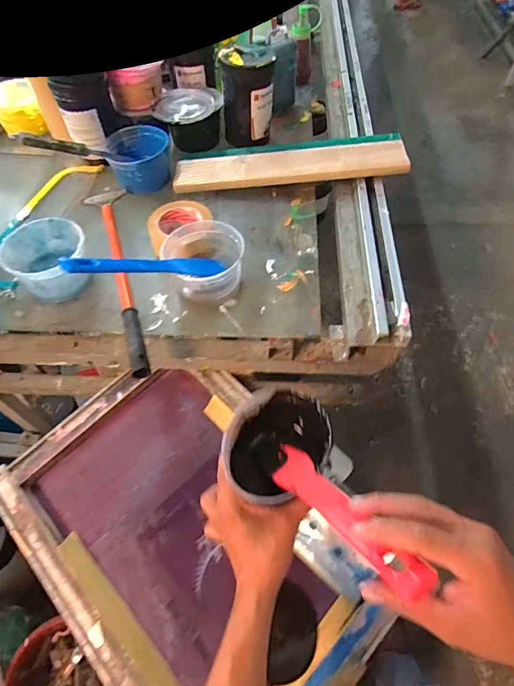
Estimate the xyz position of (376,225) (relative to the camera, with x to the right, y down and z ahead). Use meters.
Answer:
(0.214, -0.210, 0.732)

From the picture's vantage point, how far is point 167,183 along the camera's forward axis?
857 millimetres

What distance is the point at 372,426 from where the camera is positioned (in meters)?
1.432

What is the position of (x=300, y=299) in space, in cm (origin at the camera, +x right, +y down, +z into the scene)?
(7.2, -7.2, 67.9)

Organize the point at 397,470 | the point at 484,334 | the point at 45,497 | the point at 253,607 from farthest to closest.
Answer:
the point at 484,334 > the point at 397,470 > the point at 45,497 > the point at 253,607

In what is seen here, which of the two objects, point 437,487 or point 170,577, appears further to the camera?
point 437,487

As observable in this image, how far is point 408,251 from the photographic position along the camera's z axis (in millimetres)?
1802

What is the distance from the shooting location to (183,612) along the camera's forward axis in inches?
22.47

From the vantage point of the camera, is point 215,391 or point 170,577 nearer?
point 170,577

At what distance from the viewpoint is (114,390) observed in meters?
0.703

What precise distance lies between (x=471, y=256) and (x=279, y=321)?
1.495 metres

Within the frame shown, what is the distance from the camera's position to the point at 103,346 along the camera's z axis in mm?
700

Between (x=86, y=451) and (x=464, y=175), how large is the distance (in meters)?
2.127

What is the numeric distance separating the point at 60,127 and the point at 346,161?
606 millimetres

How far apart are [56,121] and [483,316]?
163.1cm

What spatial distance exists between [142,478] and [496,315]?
158.0cm

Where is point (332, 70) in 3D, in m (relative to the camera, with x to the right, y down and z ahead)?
(0.202, -0.729, 1.092)

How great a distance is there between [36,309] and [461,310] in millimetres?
1619

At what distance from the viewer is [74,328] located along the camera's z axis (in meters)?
0.656

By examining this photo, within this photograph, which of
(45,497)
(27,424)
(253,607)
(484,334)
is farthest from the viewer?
(484,334)

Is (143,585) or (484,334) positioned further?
(484,334)

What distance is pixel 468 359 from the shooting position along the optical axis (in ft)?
5.187

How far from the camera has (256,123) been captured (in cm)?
85.4
